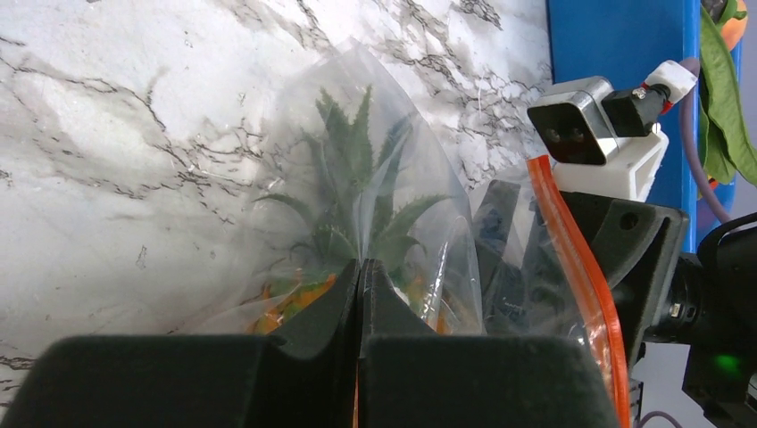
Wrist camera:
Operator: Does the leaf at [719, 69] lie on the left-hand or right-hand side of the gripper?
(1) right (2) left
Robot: (1) right
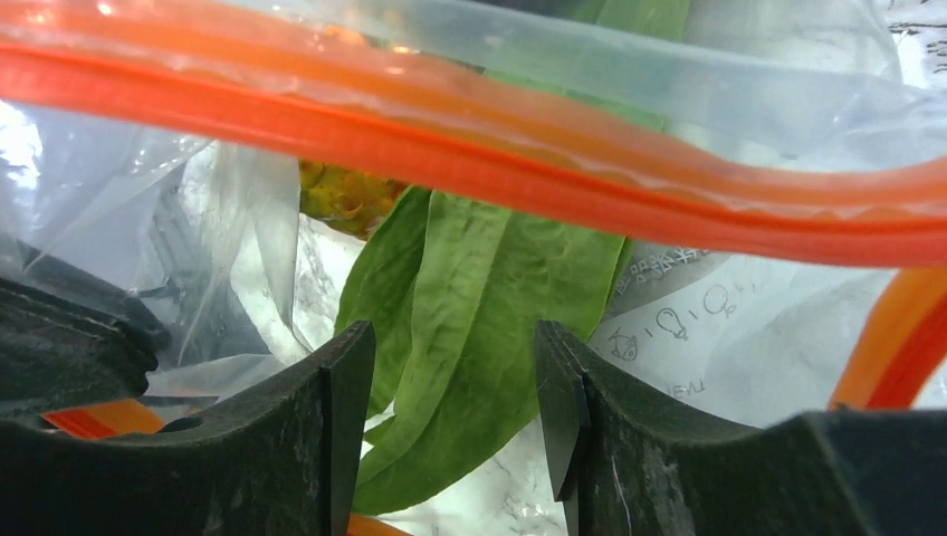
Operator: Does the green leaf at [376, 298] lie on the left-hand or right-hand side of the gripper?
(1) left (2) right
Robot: (1) left
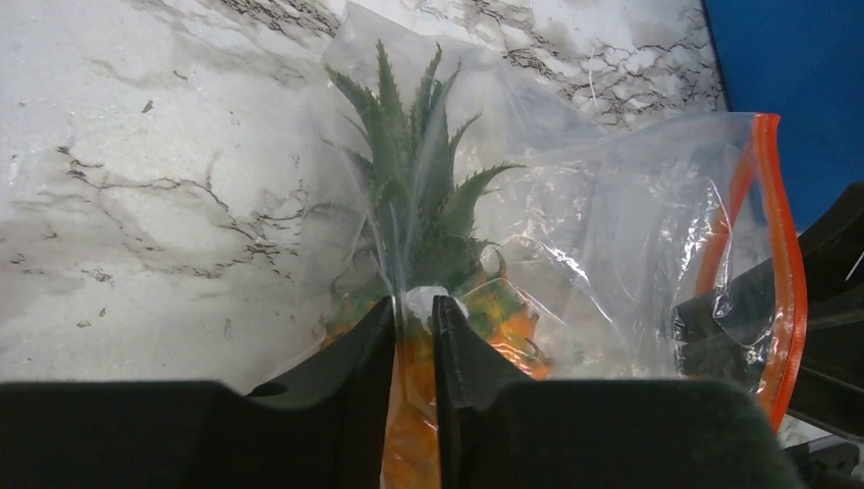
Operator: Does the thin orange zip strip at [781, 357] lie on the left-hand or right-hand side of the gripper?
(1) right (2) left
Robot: (1) right
